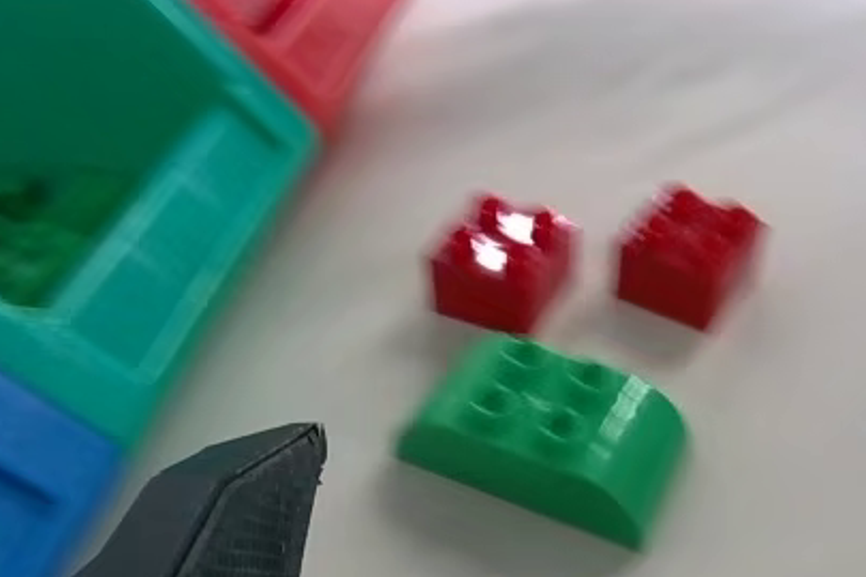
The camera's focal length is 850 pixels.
real length of the green block @ (561, 434) (cm): 6
